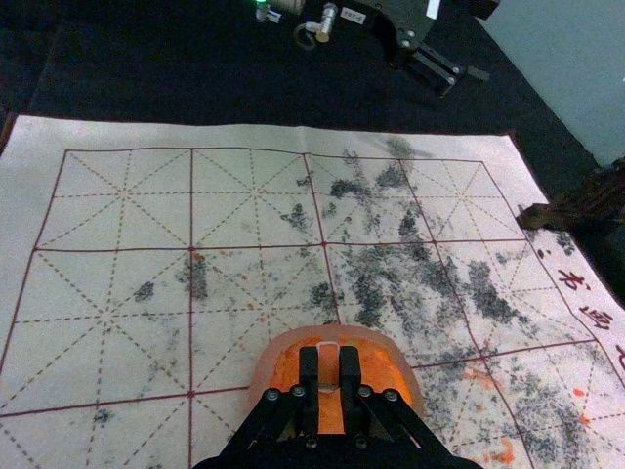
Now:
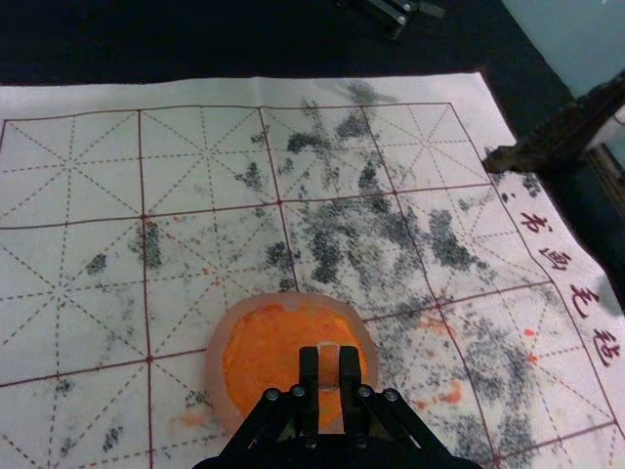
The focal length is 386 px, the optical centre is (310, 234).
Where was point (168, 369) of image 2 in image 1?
[210, 406]
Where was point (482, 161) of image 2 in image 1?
[516, 217]
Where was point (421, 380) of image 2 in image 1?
[471, 436]
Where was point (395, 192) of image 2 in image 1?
[434, 242]
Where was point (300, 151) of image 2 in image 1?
[342, 197]
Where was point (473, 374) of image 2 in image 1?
[524, 433]
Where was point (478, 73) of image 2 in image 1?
[507, 136]
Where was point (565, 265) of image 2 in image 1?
[608, 324]
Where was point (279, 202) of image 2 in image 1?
[323, 244]
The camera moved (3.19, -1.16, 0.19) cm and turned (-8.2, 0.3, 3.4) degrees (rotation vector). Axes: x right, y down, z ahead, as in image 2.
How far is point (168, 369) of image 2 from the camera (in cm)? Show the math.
In image 1: (210, 406)
Lens distortion: small
With the camera's turn undone = (210, 406) rotated by (8.2, -0.3, -3.4) degrees = (221, 349)
Shift in x = 221 - 168 = 53 px
Pixels from centre = 221 - 310 = -89 px
Depth = (focal length * move right - pixels from centre * move ahead) / shift = (386 * 3.19 - (-89) * 0.19) / 53 = (1231.34 - (-16.91)) / 53 = 1248.25 / 53 = 23.6 cm
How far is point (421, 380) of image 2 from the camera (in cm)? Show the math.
In image 1: (471, 436)
Lens distortion: small
With the camera's turn undone = (471, 436) rotated by (8.2, -0.3, -3.4) degrees = (469, 361)
Shift in x = 469 - 421 = 48 px
Pixels from centre = 469 - 310 = 159 px
Depth = (focal length * move right - pixels from centre * move ahead) / shift = (386 * 3.19 - 159 * 0.19) / 48 = (1231.34 - 30.21) / 48 = 1201.13 / 48 = 25.0 cm
